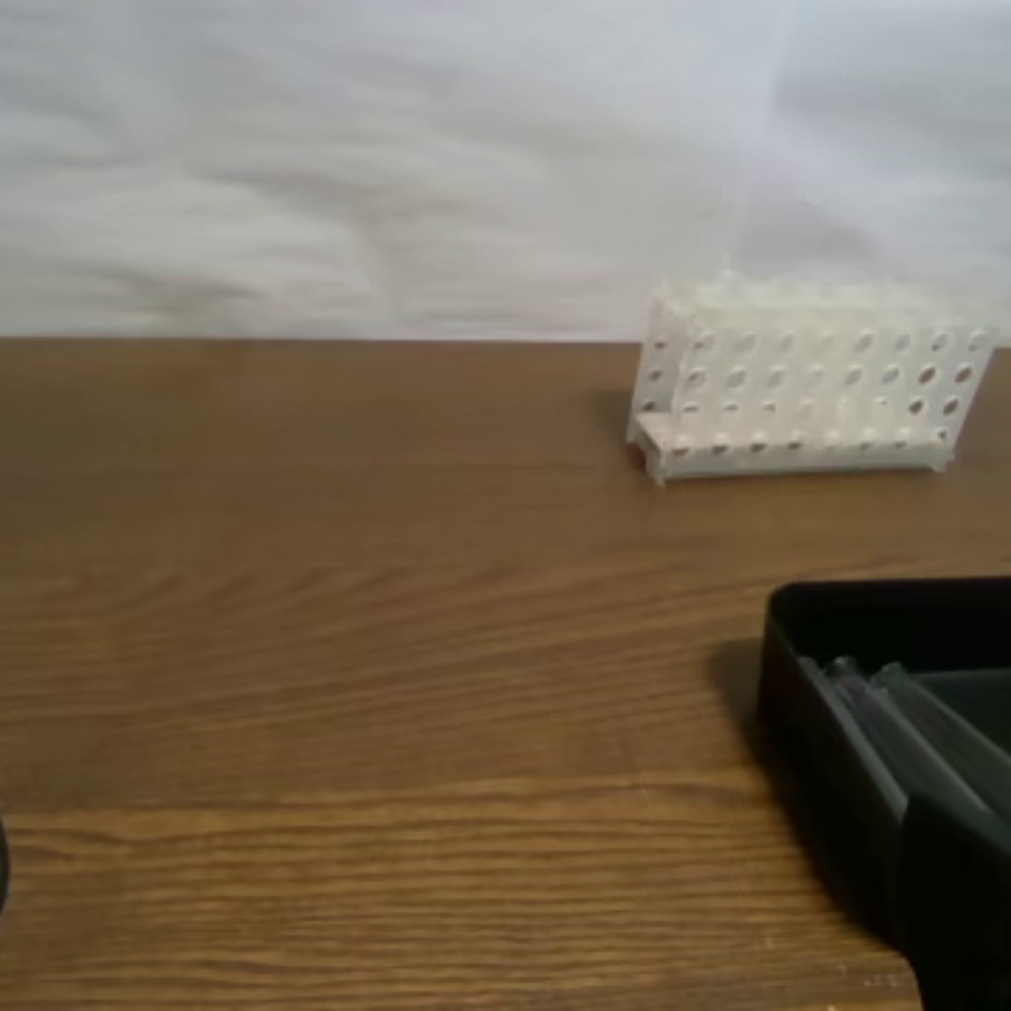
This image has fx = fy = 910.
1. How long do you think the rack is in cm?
About 17.8 cm.
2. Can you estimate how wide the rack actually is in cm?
About 9.8 cm.
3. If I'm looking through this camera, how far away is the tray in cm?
About 29.2 cm.
